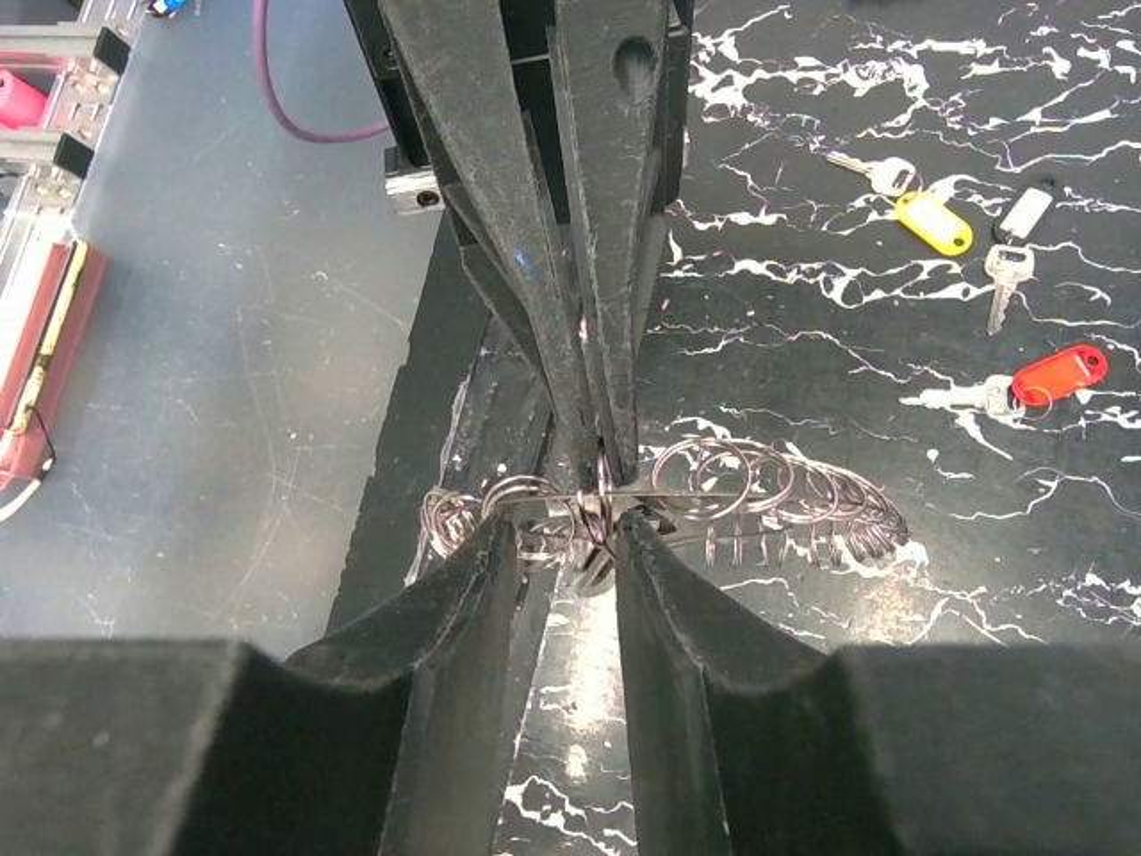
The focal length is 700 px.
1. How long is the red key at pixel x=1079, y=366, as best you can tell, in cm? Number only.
5.0
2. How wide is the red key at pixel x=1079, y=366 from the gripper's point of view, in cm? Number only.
2.3
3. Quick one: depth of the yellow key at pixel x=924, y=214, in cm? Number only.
41.3
